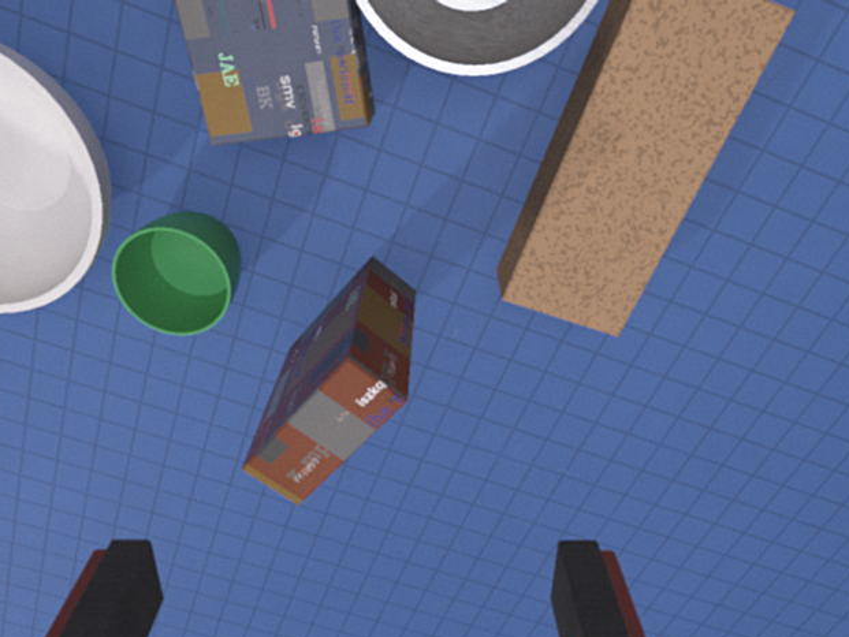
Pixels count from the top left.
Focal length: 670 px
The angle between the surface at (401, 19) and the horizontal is 68 deg.
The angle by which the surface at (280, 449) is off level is 0 deg.
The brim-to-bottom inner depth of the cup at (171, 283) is 2.8cm.
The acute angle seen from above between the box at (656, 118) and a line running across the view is 71 deg.
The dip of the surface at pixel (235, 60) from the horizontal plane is 0 deg.
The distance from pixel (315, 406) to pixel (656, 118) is 14.8cm.
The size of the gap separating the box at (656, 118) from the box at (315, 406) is 3.5cm.
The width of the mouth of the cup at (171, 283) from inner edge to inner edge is 4.3cm.
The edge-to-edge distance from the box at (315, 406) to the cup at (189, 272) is 3.4cm.
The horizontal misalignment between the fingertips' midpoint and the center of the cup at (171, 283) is 8.6cm.
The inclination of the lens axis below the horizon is 63 deg.
